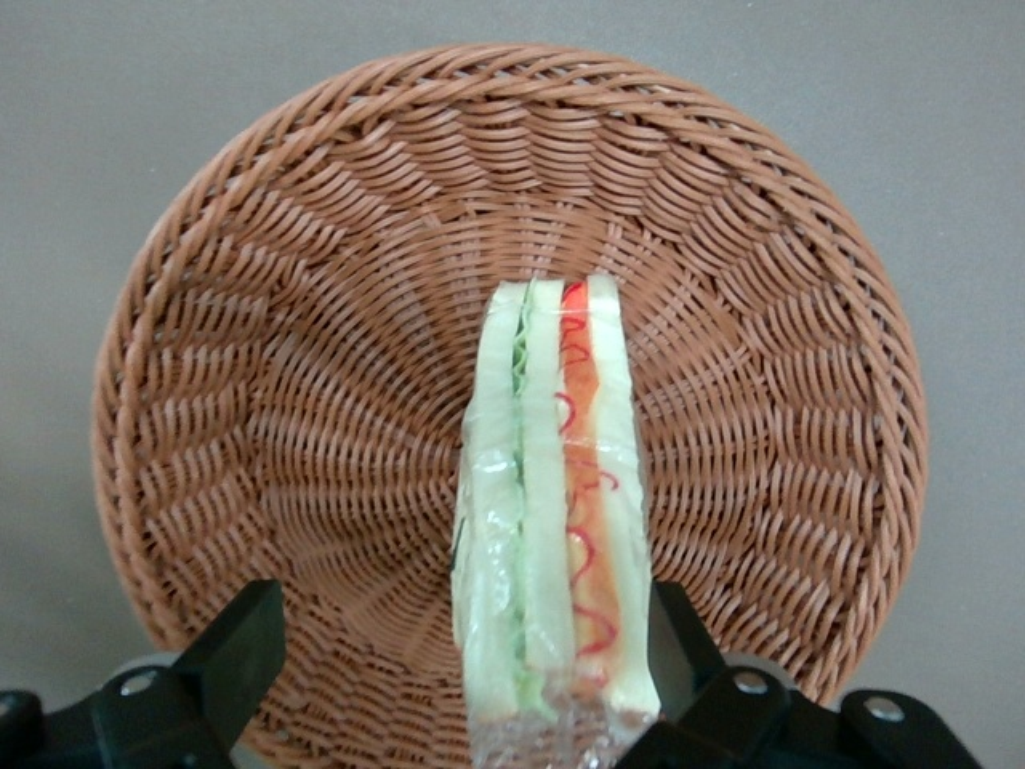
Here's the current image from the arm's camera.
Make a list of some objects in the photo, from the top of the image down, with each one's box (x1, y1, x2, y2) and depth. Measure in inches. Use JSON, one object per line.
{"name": "brown wicker basket", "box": [94, 45, 926, 767], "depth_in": 10.1}
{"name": "wrapped sandwich", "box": [452, 276, 660, 767], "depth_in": 6.3}

